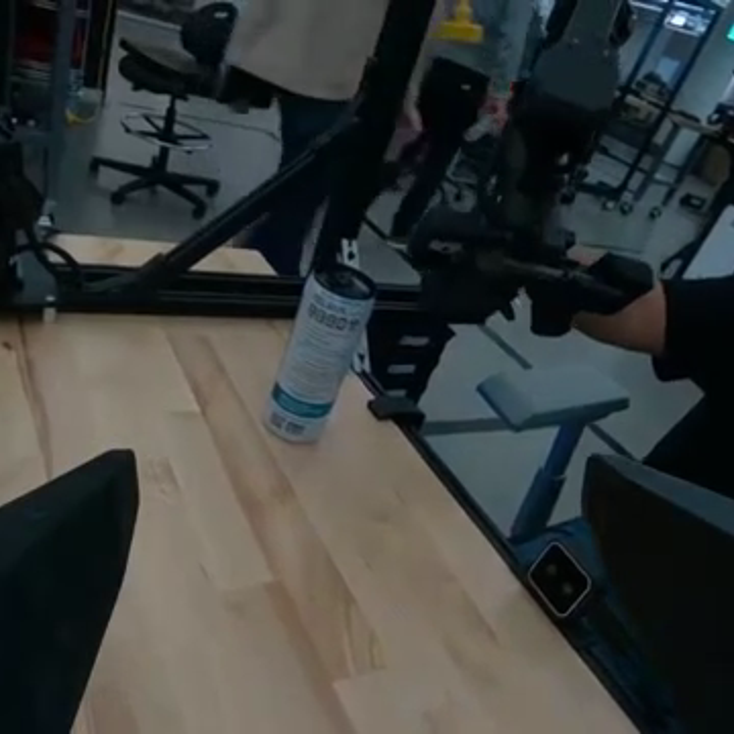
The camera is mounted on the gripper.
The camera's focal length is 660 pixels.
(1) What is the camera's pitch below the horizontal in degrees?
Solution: 29 deg
